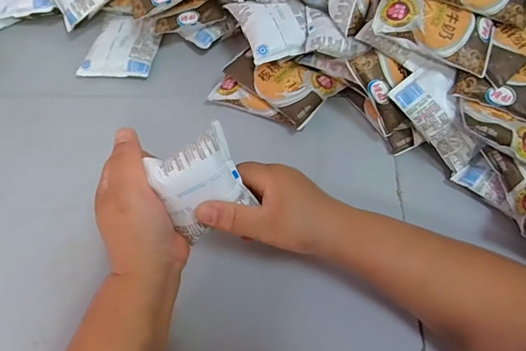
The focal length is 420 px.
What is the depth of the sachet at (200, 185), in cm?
34.9
